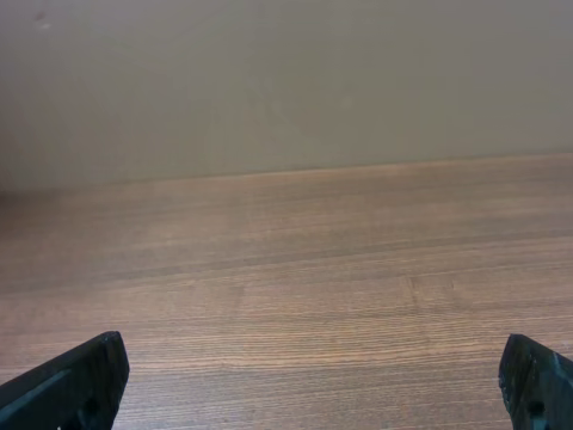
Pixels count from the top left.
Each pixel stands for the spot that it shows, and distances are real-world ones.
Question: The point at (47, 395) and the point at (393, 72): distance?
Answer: 55.8 cm

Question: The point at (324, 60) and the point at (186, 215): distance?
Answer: 28.5 cm

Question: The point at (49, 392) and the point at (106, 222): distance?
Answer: 51.0 cm

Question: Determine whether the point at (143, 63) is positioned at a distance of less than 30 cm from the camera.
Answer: No

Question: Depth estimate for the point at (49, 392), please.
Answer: 7.1 cm

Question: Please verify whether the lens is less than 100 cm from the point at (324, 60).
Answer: Yes

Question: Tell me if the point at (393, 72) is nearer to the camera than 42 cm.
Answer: No

